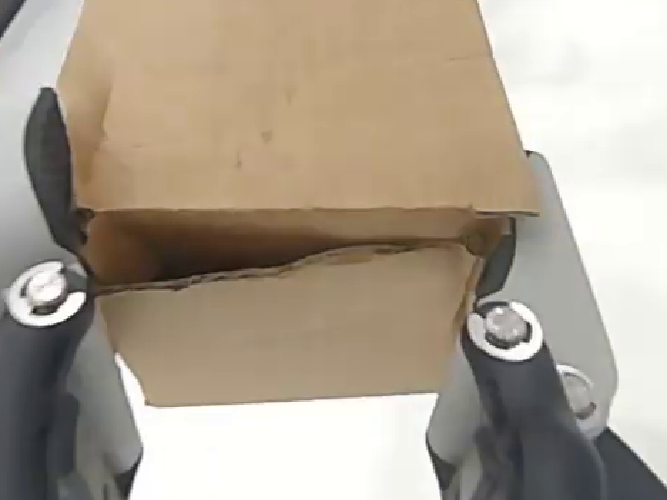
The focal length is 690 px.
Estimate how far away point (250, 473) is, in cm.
42.1
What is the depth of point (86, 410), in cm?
8.7
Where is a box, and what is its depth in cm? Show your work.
Pixel: (304, 168)
Endpoints: (73, 177), (523, 152)
Apparent size = √((523 − 73)² + (177 − 152)²) = 451 px
Real size ≈ 7.3 cm
Depth = focal length × real size ÷ apparent size = 690 × 7.3 ÷ 451 = 11.2 cm
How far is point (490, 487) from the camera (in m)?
0.079
